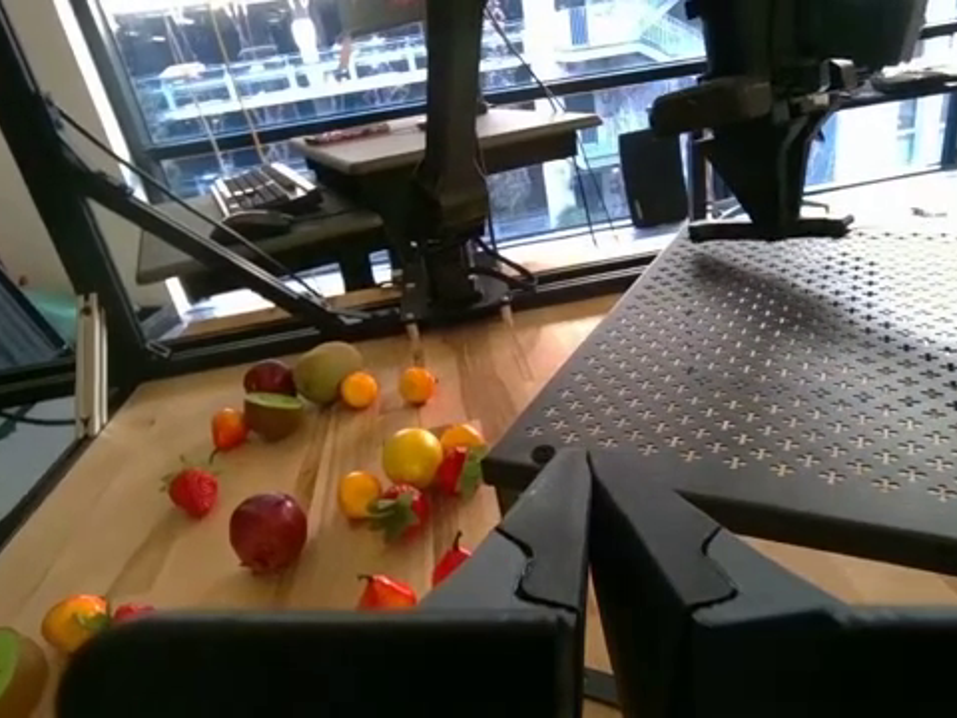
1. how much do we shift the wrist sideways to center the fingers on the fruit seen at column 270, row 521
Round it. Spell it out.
Left seven inches.
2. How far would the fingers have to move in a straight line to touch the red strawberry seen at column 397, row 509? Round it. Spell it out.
Thirteen inches.
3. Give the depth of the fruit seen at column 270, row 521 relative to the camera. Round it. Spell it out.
Sixteen inches.
